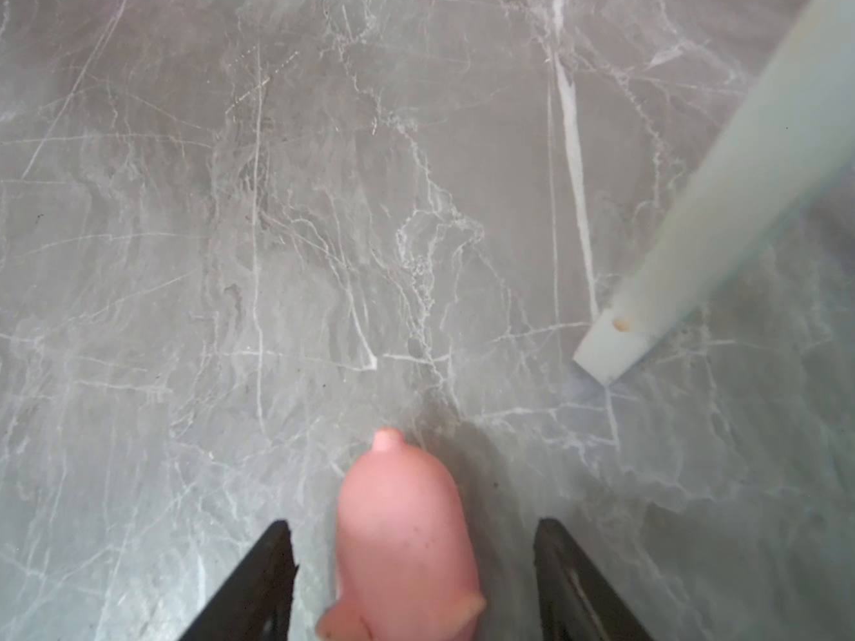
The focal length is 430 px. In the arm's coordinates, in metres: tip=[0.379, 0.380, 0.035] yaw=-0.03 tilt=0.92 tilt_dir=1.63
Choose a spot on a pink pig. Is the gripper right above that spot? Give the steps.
Pink pig: at (406, 562)
Going straight down, the gripper lands at: (417, 544)
Offset right in the picture: about -0.001 m
Offset up in the picture: about -0.002 m
Picture right, in the arm's axes = (cos(yaw), sin(yaw)) = (cos(-0.03), sin(-0.03)) = (1.000, -0.030)
Picture up, in the arm's axes = (-sin(yaw), cos(yaw)) = (0.030, 1.000)
Move = offset right * picture right + offset up * picture up = -0.001 * (1.000, -0.030) + (-0.002) * (0.030, 1.000) = (-0.001, -0.002) m
Target = tip + move = (0.379, 0.380) + (-0.001, -0.002) = (0.378, 0.378) m
Distance to move = sqrt((-0.001)^2 + (-0.002)^2) = 0.002 m
Lined up (within 0.02 m)? 0.002 < 0.02, so yes
